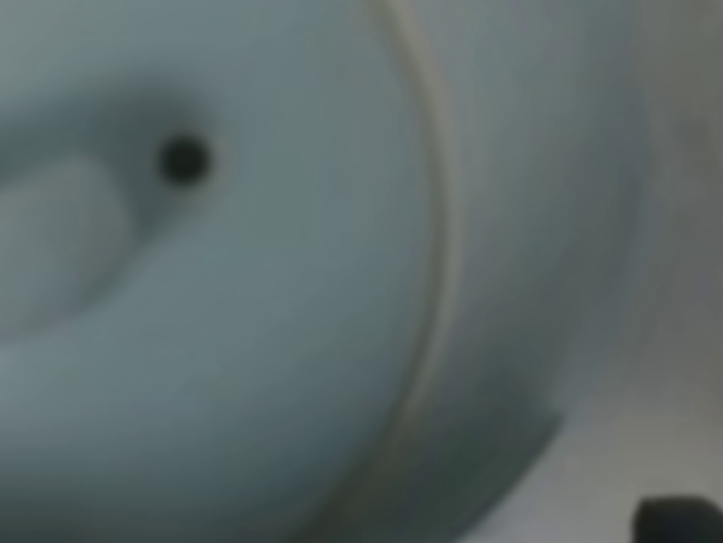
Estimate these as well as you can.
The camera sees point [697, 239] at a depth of 0.149 m.
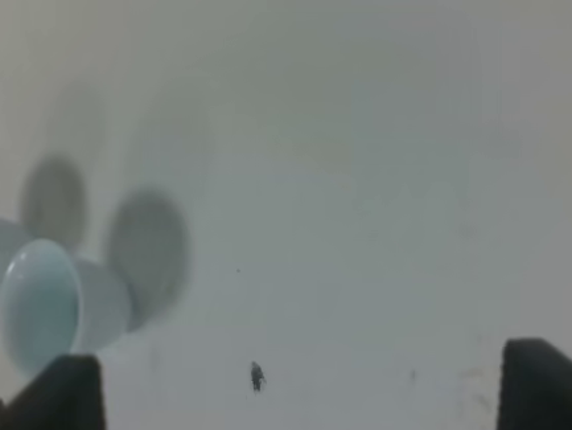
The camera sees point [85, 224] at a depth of 0.375 m.
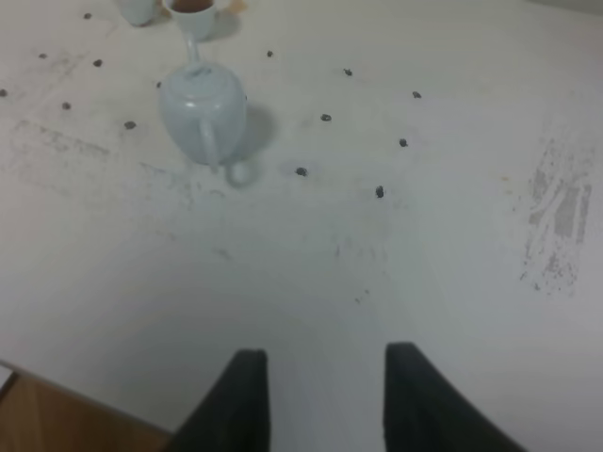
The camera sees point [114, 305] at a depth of 0.401 m.
